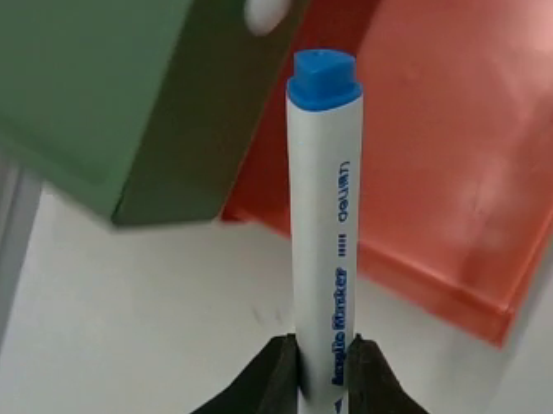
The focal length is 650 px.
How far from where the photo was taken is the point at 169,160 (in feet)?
0.808

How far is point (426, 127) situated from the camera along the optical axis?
33.0 cm

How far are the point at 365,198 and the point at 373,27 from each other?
8.8 cm

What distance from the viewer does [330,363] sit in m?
0.134

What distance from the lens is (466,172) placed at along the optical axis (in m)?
0.322

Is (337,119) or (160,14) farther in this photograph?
(160,14)

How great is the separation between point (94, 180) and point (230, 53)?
67mm

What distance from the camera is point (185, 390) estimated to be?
0.489 m

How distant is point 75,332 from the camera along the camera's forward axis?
1.765ft

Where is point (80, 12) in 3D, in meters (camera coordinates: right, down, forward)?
(-0.067, -0.067, 0.241)

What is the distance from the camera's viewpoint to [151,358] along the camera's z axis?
50.3 cm

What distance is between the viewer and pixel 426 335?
0.403m

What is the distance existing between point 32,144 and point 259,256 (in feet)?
0.751

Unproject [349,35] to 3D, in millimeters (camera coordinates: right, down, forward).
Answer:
(38, -88, 344)

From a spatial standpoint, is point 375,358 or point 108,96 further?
point 108,96

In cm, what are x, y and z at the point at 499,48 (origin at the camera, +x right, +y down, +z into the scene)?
(10.9, -7.7, 31.4)

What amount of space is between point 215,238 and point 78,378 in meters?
0.178

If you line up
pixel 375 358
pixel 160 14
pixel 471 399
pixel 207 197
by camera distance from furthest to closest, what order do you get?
pixel 471 399 → pixel 207 197 → pixel 160 14 → pixel 375 358

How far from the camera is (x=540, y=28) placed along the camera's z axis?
1.002 ft

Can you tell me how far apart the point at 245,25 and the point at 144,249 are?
29.1 centimetres

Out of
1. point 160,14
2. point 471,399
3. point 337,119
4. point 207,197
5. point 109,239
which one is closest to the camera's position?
point 337,119

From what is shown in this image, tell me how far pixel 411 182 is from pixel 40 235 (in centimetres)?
34.5

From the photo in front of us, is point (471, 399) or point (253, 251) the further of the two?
point (253, 251)
